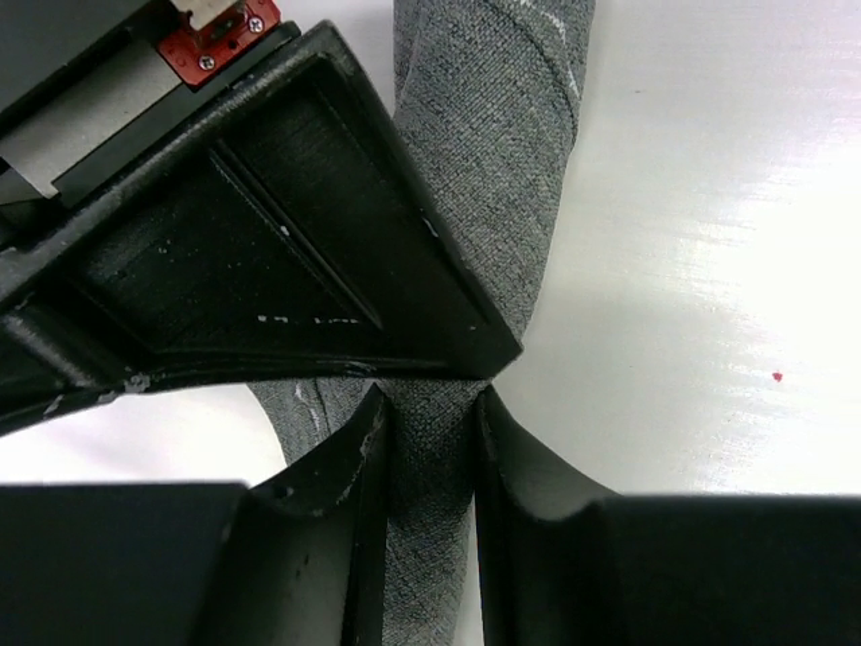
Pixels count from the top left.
In the approach direction, what's the distance between the fingertips and the cloth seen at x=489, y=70?
4 cm
Is the cloth on the left or right of the gripper as seen in the photo?
right
